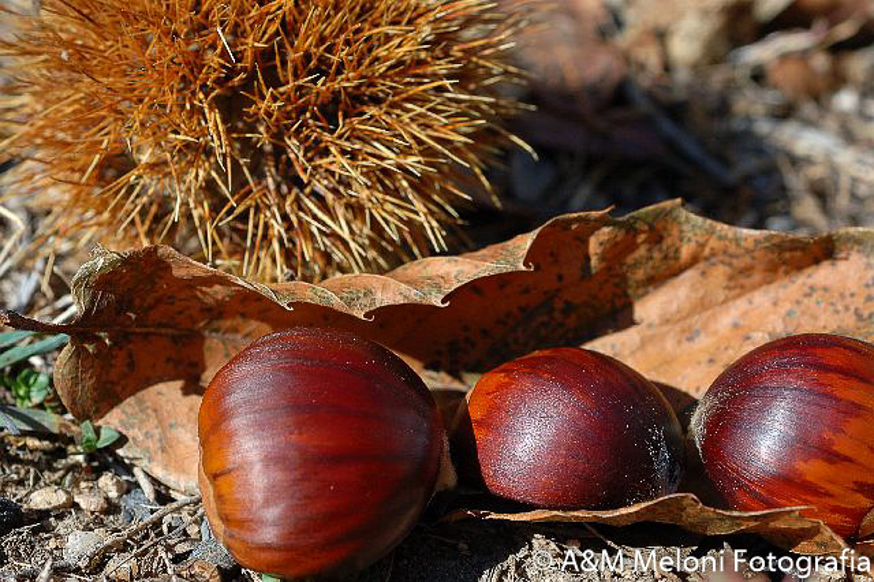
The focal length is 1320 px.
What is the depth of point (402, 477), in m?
0.157
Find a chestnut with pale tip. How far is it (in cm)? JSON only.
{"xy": [316, 454], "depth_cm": 15.2}
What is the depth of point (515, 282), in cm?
19.1
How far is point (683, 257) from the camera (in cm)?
19.3
